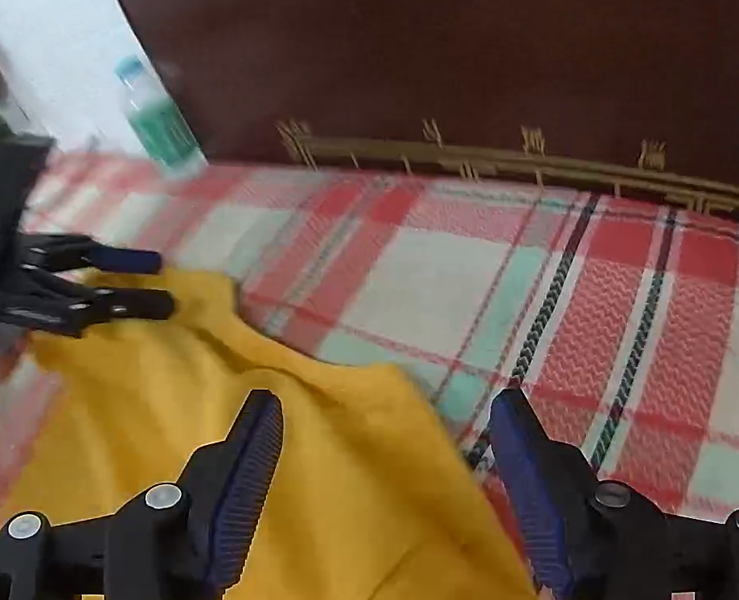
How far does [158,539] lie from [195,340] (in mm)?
256

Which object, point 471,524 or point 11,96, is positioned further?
point 11,96

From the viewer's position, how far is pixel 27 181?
9.96 inches

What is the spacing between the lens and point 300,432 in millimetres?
238

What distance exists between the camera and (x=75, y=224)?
0.592 metres

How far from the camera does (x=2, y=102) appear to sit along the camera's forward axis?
924mm

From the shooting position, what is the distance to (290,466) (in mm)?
228

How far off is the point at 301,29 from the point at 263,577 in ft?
1.152

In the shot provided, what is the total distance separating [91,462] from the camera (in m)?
0.290

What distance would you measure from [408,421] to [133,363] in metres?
0.204

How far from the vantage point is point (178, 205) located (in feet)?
1.613

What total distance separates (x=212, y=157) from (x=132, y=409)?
333mm

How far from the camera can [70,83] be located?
65.0cm

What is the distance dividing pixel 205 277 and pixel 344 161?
0.508ft

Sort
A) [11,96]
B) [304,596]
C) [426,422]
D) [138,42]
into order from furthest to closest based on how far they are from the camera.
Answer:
[11,96]
[138,42]
[426,422]
[304,596]

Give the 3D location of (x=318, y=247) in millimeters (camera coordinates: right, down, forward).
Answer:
(-37, -37, 356)

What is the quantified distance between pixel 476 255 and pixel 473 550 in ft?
0.565

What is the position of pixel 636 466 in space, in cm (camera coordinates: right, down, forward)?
(11.3, 7.3, 18.3)

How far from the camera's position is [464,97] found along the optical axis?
0.301m

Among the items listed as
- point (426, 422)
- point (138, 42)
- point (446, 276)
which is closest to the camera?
point (426, 422)

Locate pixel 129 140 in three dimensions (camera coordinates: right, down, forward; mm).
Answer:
(-372, -241, 676)

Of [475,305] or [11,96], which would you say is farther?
[11,96]

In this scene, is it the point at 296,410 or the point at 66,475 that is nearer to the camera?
the point at 296,410
